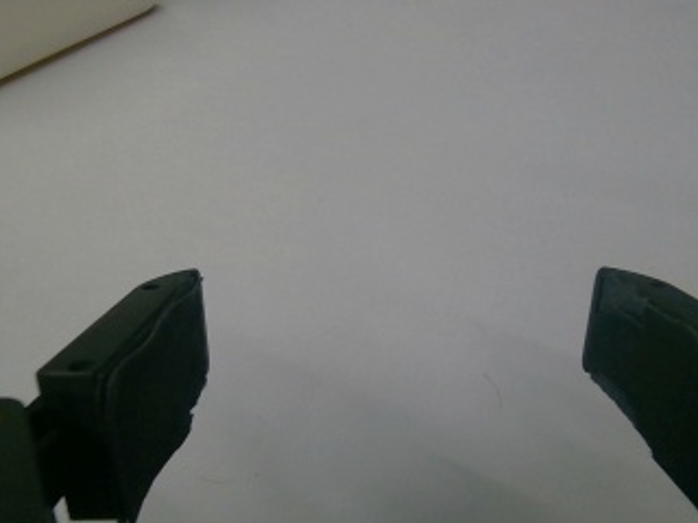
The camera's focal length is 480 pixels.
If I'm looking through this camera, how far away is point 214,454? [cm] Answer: It's roughly 13.2 centimeters from the lens.
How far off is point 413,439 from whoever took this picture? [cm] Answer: I'd say 13.0 centimeters.
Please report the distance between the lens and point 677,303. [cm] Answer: It's 7.6 centimeters away.
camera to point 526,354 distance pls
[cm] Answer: The camera is 14.5 centimeters from point 526,354.
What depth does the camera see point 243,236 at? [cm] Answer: Roughly 19.4 centimeters from the viewpoint.
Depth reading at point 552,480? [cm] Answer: Somewhere near 11.9 centimeters.
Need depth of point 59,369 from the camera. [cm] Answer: Approximately 6.4 centimeters.
